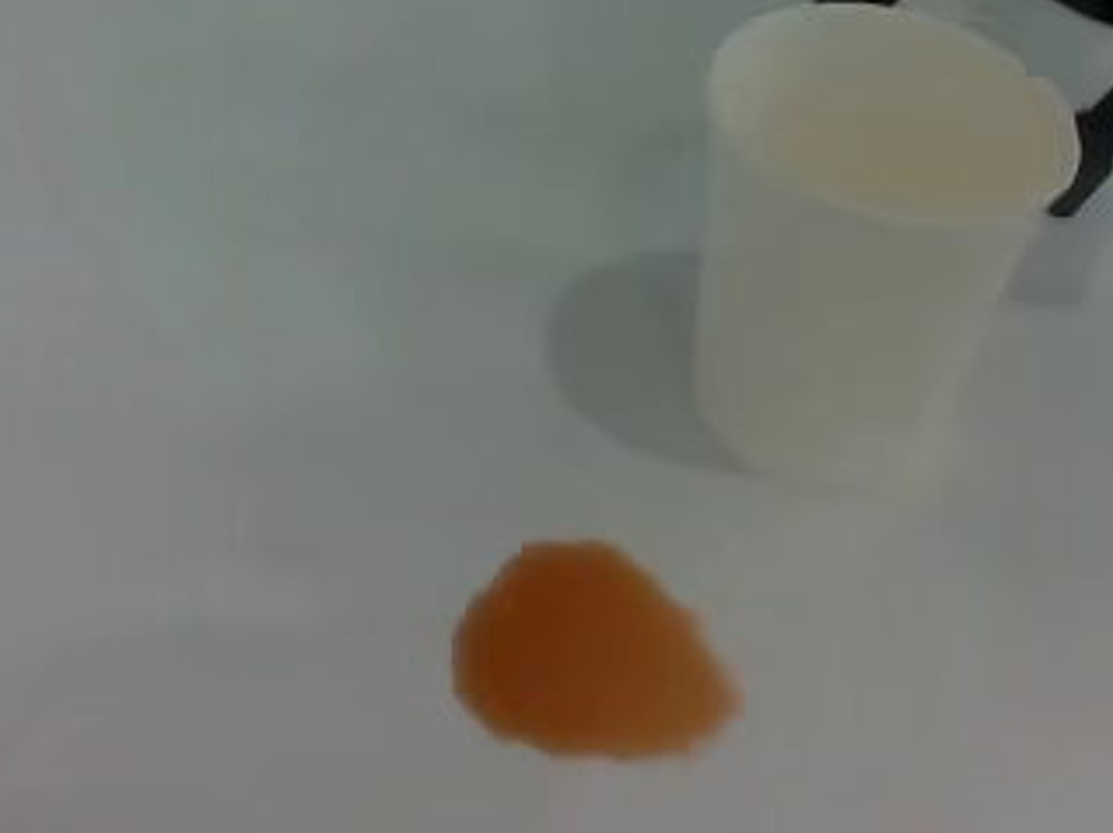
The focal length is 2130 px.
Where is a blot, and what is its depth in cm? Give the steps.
Location: (579, 659)
Edge pixels: (494, 582), (676, 750)
Span in the image = sqrt((676 - 494)**2 + (750 - 582)**2) = 248 px
Actual span ~ 4.7 cm
Distance = focal length * actual span / span in the image = 2130 * 4.7 / 248 = 40.4 cm
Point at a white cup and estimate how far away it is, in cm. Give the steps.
Location: (890, 159)
Edge pixels: (877, 483), (897, 10)
Span in the image = sqrt((897 - 877)**2 + (483 - 10)**2) = 473 px
Actual span ~ 9.9 cm
Distance = focal length * actual span / span in the image = 2130 * 9.9 / 473 = 44.6 cm
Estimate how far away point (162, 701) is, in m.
0.374
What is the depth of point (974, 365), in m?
0.481
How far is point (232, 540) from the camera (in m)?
0.407
